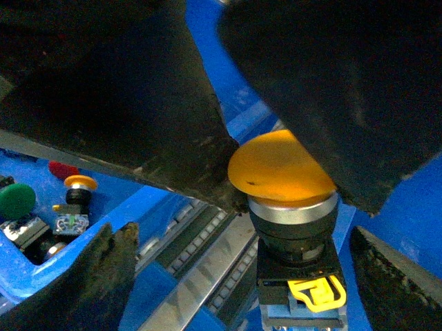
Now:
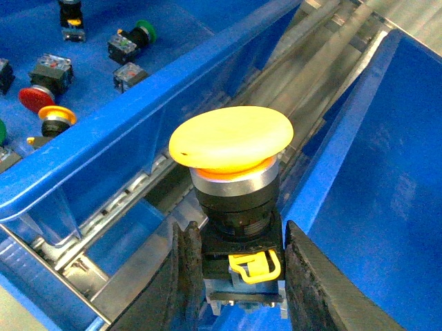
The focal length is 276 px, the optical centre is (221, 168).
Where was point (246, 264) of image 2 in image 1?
moved
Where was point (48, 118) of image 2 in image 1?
[73, 186]
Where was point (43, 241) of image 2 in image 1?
hidden
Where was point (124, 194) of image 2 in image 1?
[137, 259]
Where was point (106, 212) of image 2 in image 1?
hidden
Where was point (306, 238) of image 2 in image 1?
on the gripper
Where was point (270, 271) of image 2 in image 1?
moved
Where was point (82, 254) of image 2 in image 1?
hidden
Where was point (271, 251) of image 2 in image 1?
moved
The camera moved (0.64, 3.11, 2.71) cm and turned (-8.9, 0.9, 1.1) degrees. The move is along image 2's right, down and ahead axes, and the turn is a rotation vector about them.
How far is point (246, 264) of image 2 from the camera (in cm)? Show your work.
Same point in image 1: it moved, so can't triangulate
Depth by eye ≈ 8.8 cm
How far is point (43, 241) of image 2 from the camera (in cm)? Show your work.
Same point in image 1: hidden, so can't triangulate
Depth by eye ≈ 27.3 cm
